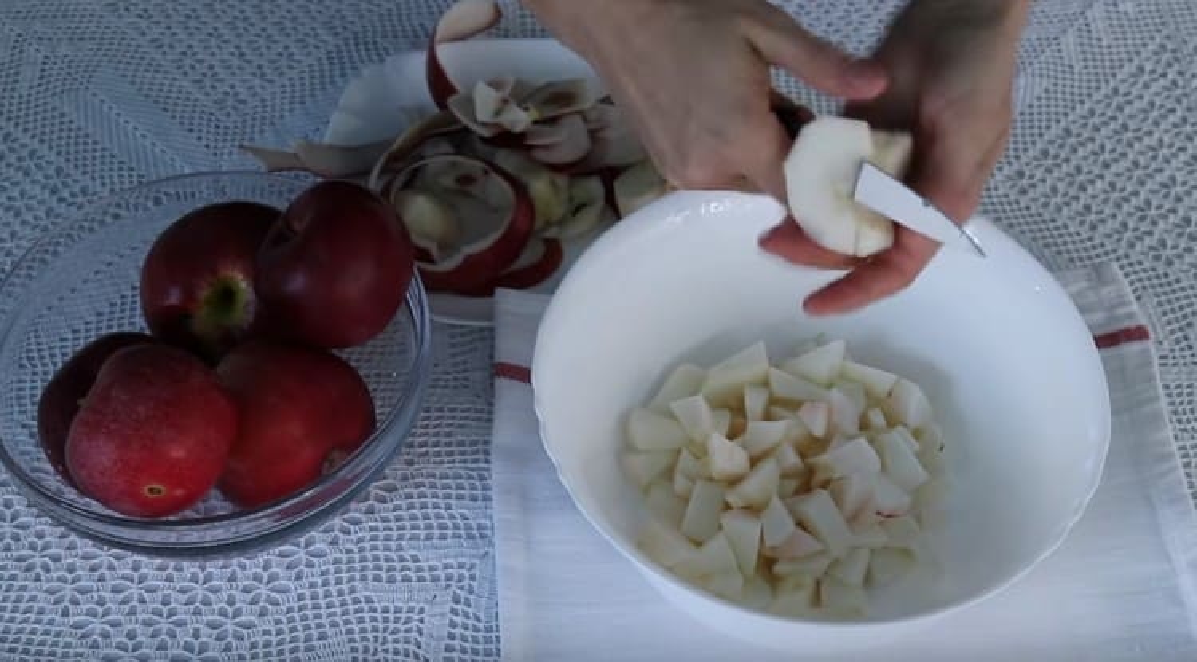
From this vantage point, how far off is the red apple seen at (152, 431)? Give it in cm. 80.4 centimeters
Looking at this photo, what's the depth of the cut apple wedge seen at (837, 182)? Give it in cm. 80.4 centimeters
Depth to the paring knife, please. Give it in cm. 79.1 centimeters
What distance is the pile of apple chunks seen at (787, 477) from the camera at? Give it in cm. 86.1 centimeters
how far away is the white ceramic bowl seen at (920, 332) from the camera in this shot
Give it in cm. 92.9 centimeters
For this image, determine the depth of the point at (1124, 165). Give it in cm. 102.4 centimeters
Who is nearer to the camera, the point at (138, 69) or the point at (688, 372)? The point at (688, 372)
